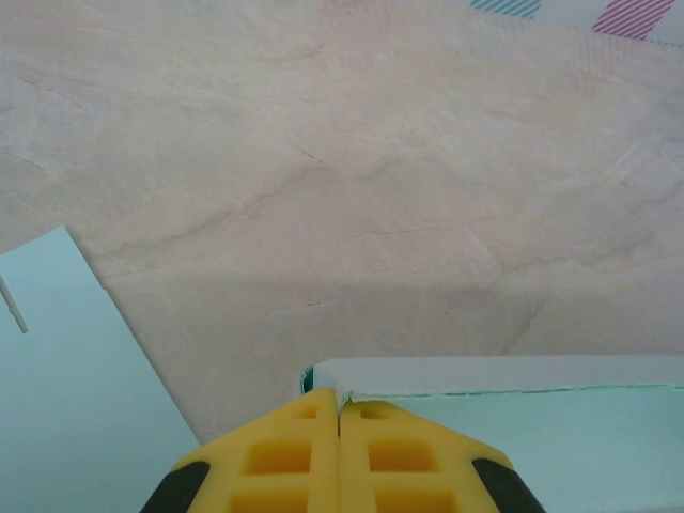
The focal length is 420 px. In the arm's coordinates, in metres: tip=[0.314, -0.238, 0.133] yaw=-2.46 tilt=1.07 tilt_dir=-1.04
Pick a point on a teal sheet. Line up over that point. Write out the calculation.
Teal sheet: at (93, 430)
Going straight down, the gripper lands at: (272, 479)
Offset right in the picture ≈ -0.079 m
Offset up in the picture ≈ 0.017 m
Picture right, in the arm's axes = (cos(yaw), sin(yaw)) = (cos(-2.46), sin(-2.46)) = (-0.777, -0.630)
Picture up, in the arm's axes = (-sin(yaw), cos(yaw)) = (0.630, -0.777)
Move = offset right × picture right + offset up × picture up = -0.079 × (-0.777, -0.630) + 0.017 × (0.630, -0.777) = (0.072, 0.037) m
Target = tip + move = (0.314, -0.238) + (0.072, 0.037) = (0.386, -0.201) m
Distance to move = √(0.072² + 0.037²) = 0.081 m
Lined up before the move (within 0.02 m)? 0.081 ≥ 0.02, so no
